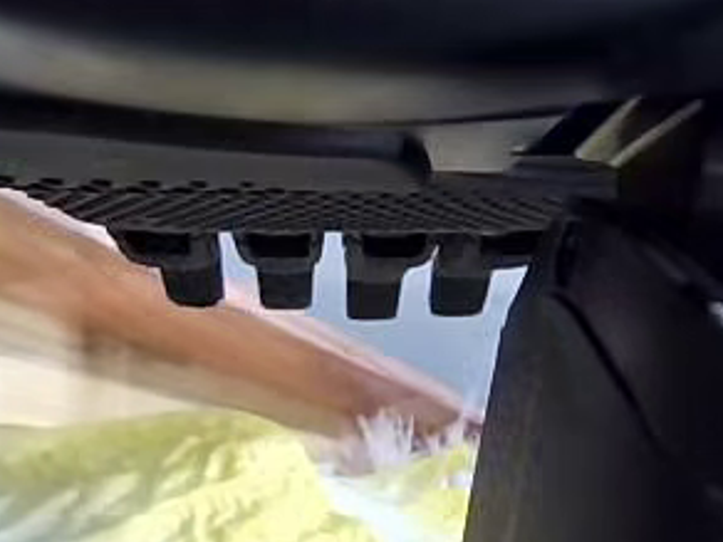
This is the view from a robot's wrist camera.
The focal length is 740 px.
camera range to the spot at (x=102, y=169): 6.8 cm.
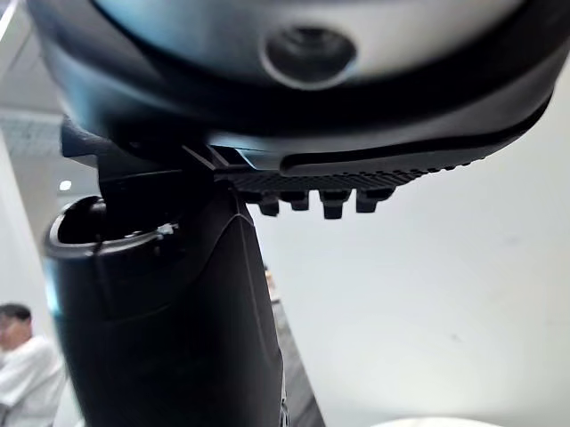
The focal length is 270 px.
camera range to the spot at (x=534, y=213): 37.2 cm.
